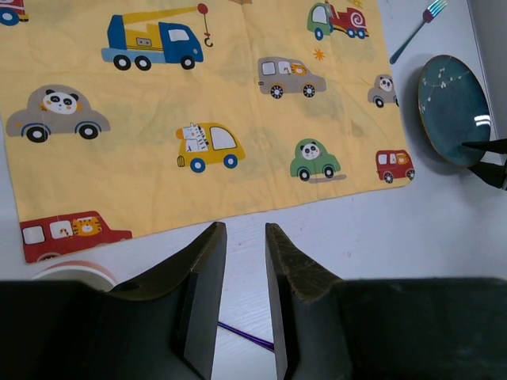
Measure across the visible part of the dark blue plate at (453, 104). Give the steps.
Real size ≈ 21.5 cm
Edges: (440, 55), (468, 166)
Size in pixels = sqrt((468 - 440)^2 + (166 - 55)^2) = 114 px
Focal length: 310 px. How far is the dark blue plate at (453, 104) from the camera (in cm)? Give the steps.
Depth = focal length * real size / size in pixels = 310 * 21.5 / 114 = 58.5 cm
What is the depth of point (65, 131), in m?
0.316
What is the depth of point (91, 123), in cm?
32.8
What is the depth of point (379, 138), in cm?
51.3
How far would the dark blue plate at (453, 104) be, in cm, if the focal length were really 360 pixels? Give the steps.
Depth = focal length * real size / size in pixels = 360 * 21.5 / 114 = 67.9 cm
